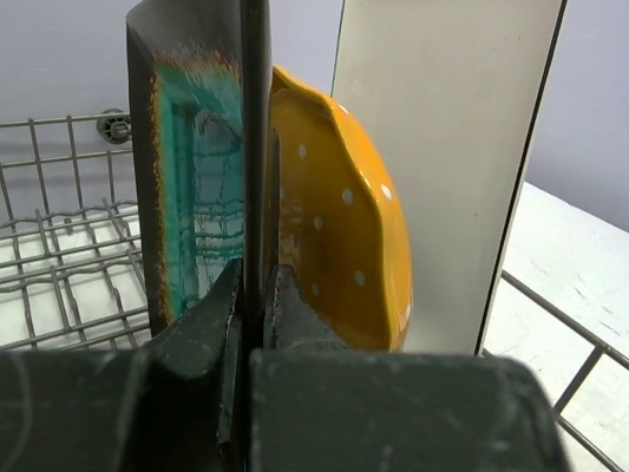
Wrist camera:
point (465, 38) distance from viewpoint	248 millimeters
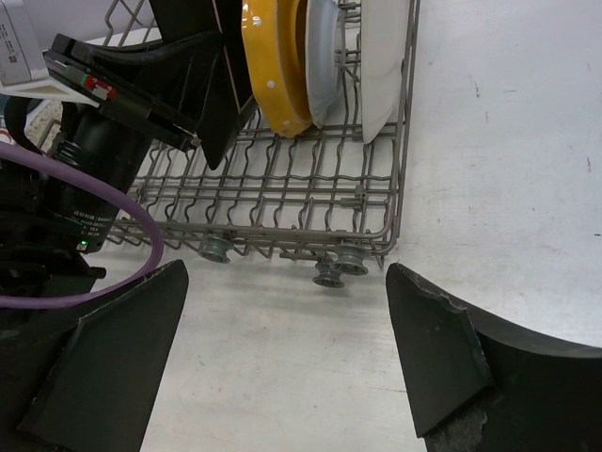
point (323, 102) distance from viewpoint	363 millimeters
